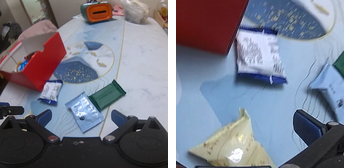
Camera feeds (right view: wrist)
the white-and-blue packet seen at (258, 58)/the pale yellow packet seen at (235, 146) farther from lens:
The white-and-blue packet.
the white-and-blue packet seen at (258, 58) grip opening:
55 mm.
the pale yellow packet seen at (235, 146) ↔ the light blue packet seen at (333, 92) distance:
153 mm.
